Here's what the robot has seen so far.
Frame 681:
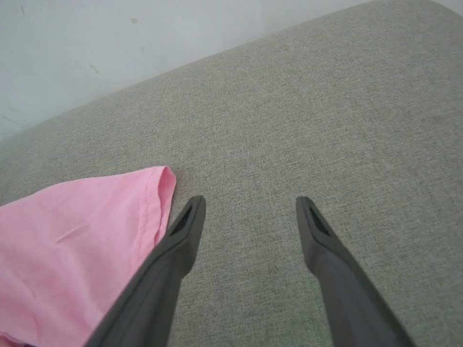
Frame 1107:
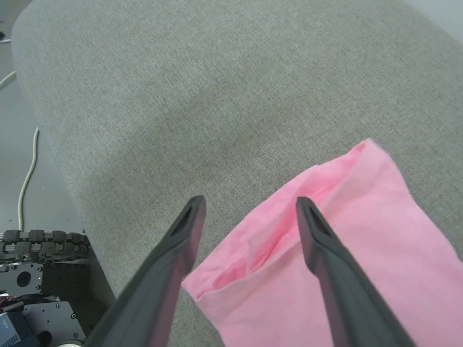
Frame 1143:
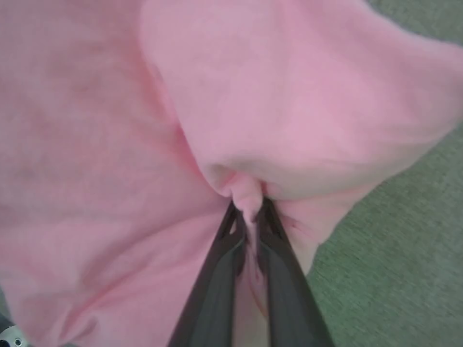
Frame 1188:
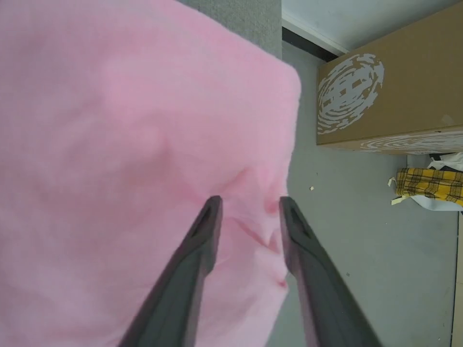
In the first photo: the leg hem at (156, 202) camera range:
208 mm
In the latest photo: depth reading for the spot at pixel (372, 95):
552 mm
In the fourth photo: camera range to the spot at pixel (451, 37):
399 mm
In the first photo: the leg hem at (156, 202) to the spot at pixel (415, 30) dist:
339 mm
